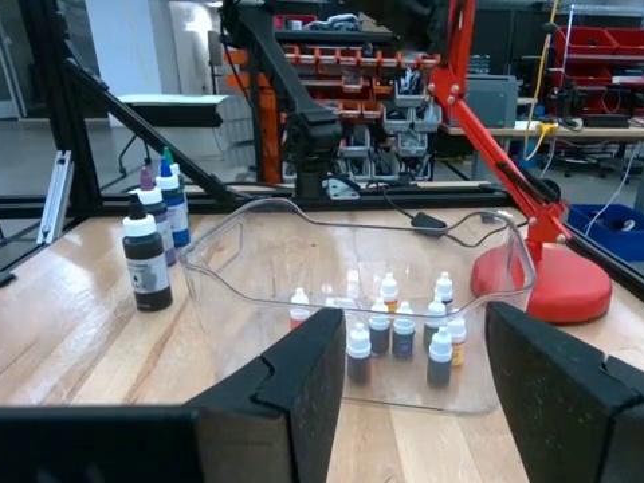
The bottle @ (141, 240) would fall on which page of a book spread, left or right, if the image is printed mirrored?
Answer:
Right.
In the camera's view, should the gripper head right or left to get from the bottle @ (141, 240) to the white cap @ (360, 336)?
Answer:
Right.
